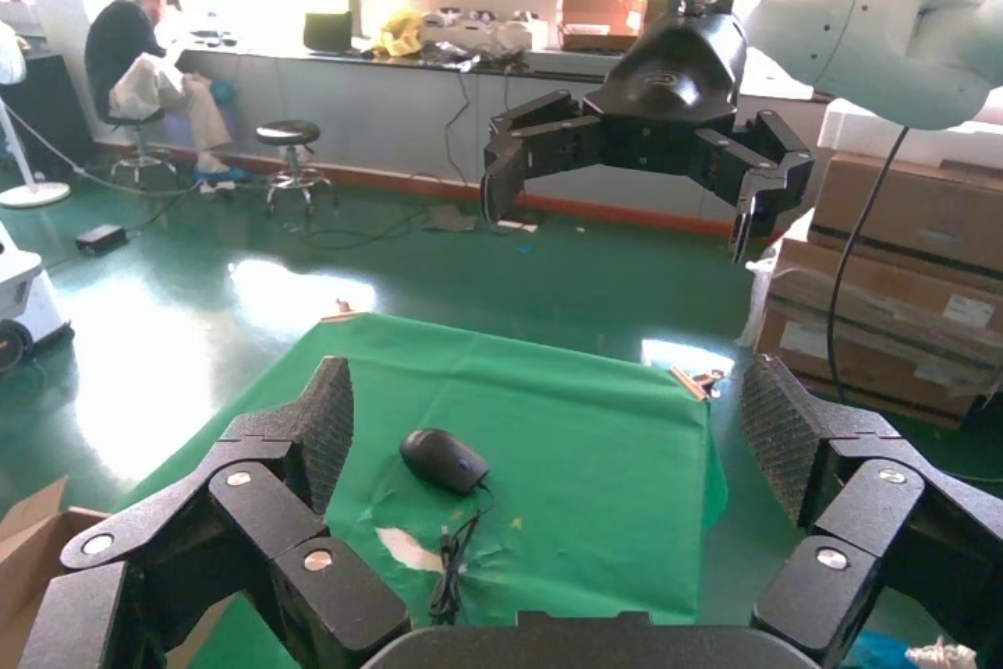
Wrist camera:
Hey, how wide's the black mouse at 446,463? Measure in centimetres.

Roughly 5.7 centimetres.

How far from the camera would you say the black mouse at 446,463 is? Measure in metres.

The camera is 0.651 metres from the black mouse at 446,463.

